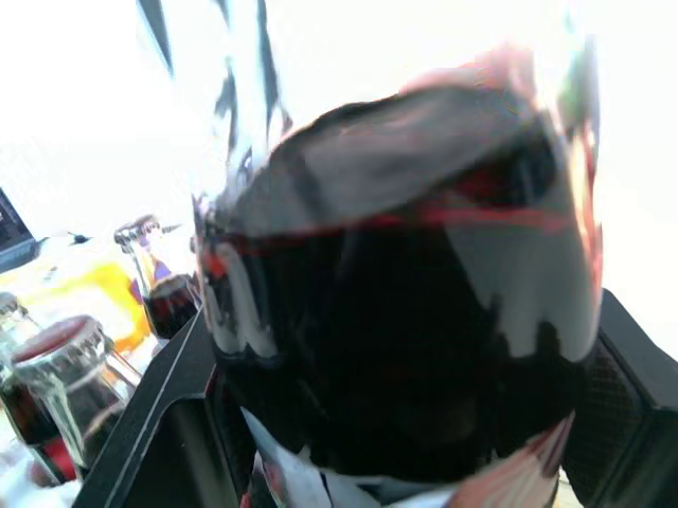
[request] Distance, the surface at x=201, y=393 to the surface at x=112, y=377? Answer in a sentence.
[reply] A string stretched from the surface at x=201, y=393 to the surface at x=112, y=377 would measure 4.9 inches.
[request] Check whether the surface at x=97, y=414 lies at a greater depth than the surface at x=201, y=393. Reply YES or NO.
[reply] YES
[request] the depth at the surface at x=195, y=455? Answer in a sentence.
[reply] The distance between the lens and the surface at x=195, y=455 is 2.5 inches.
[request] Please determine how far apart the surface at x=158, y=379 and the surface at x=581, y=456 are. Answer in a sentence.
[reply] The distance separating the surface at x=158, y=379 and the surface at x=581, y=456 is roughly 2.6 inches.
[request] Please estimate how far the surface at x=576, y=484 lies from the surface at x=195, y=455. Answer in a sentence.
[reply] The straight-line distance between the surface at x=576, y=484 and the surface at x=195, y=455 is 2.3 inches.
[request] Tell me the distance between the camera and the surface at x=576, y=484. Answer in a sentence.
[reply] By my estimate, the surface at x=576, y=484 is 2.6 inches from the camera.
